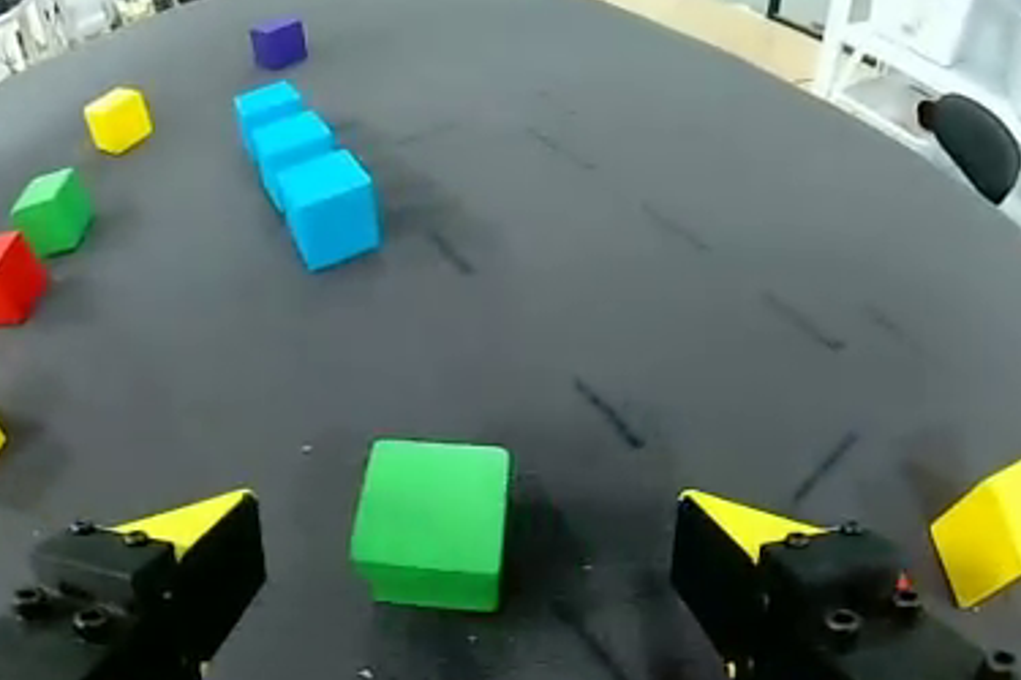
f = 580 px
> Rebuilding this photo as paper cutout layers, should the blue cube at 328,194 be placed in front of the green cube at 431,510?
no
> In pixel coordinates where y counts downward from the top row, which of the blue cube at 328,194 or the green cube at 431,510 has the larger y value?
the green cube
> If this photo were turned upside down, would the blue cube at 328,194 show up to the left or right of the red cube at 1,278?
left
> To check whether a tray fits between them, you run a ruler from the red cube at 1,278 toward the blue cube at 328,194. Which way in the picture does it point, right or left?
right
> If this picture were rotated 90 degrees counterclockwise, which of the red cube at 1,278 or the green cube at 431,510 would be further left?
the red cube
